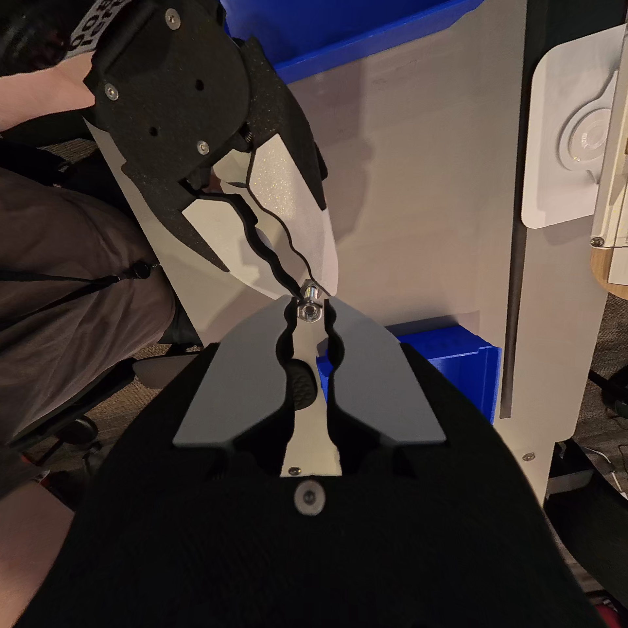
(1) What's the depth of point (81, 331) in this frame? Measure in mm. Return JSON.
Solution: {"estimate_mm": 389}
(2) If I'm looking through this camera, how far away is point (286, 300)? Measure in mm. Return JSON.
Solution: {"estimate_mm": 122}
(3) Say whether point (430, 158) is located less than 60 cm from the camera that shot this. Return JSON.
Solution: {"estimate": true}
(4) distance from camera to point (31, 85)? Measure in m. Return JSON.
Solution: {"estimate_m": 0.268}
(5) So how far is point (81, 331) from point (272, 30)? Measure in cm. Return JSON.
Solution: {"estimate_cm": 47.6}
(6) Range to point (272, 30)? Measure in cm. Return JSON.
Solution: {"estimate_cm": 31.9}
